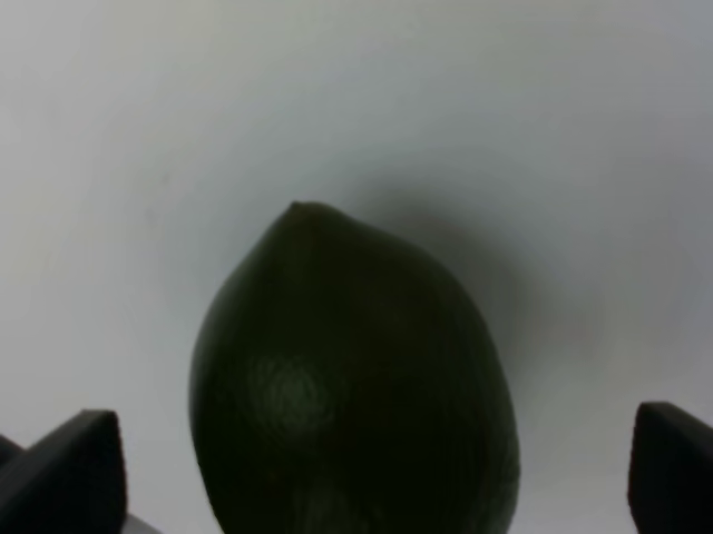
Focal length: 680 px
[request] The gripper tips — how far from the lime at pixel (357, 379) in centimetres?
[reply] 2.2cm
